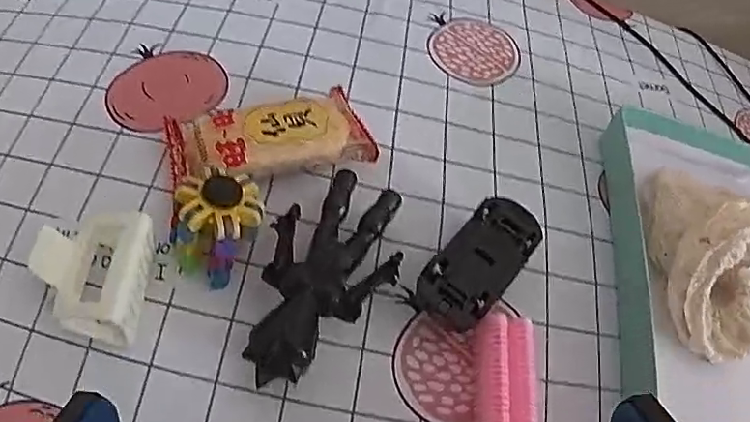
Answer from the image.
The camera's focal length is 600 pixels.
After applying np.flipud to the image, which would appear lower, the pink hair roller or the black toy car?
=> the black toy car
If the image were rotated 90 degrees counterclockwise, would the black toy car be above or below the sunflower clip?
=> above
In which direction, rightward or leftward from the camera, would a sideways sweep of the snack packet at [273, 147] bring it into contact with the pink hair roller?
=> rightward
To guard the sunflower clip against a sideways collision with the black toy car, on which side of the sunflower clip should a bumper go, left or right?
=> right
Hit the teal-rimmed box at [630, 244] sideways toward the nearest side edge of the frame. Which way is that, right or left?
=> right
